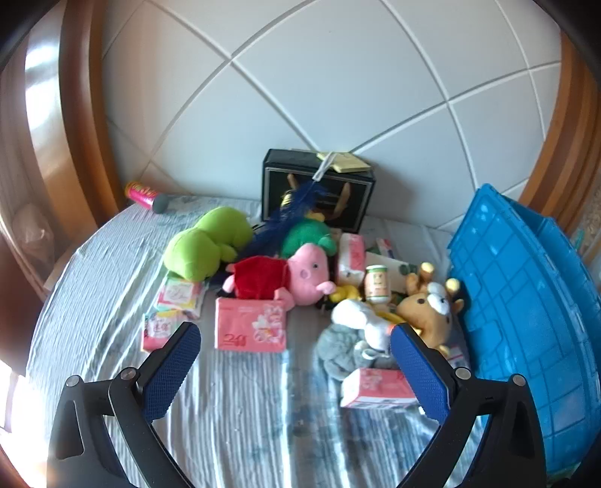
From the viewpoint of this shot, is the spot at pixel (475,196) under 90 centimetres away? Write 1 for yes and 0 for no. 1
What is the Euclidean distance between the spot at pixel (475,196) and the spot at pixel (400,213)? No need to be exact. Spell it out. thirty-five centimetres
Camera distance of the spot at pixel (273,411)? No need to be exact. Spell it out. thirty-two centimetres
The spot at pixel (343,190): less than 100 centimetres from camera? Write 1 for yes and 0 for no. 1
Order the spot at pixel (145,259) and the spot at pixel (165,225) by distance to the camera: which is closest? the spot at pixel (145,259)
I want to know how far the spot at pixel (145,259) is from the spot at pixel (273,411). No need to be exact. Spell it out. forty-seven centimetres
